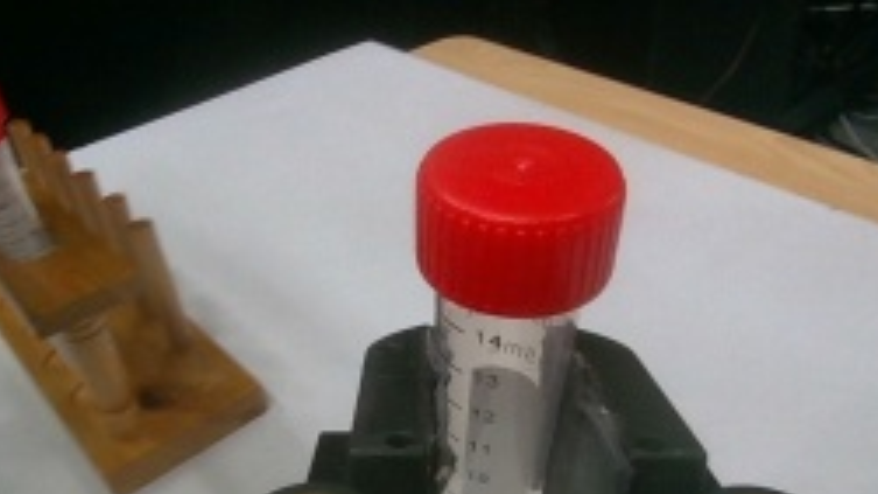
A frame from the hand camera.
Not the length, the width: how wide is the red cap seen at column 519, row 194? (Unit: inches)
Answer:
About 0.7 in.
